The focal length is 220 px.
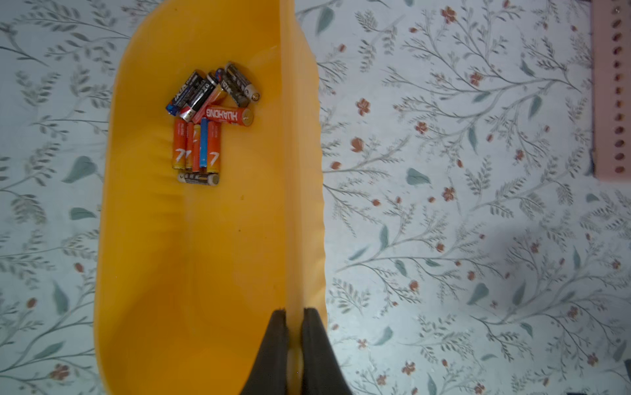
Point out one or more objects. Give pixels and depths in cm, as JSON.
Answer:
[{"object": "batteries", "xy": [208, 120], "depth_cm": 21.2}]

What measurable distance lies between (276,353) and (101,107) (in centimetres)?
25.7

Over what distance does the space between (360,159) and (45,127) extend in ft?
0.982

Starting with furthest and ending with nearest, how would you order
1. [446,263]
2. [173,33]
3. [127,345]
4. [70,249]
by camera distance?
[446,263] > [70,249] > [173,33] > [127,345]

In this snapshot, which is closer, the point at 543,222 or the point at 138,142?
the point at 138,142

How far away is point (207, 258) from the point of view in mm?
216

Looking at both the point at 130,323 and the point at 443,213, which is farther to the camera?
the point at 443,213

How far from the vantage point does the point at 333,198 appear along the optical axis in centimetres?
23.5

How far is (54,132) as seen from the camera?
0.202 m

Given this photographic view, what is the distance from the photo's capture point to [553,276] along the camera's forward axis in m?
0.271

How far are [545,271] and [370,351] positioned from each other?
0.236 m

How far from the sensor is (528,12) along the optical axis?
25.3 centimetres

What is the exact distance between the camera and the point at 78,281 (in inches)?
8.25

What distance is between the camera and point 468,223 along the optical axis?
25.4 centimetres

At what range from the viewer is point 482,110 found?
251 millimetres

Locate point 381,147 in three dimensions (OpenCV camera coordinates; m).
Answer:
(0.086, -0.048, 0.239)

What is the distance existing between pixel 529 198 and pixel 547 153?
54 millimetres

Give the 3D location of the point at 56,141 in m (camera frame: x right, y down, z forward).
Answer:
(-0.225, -0.046, 0.202)
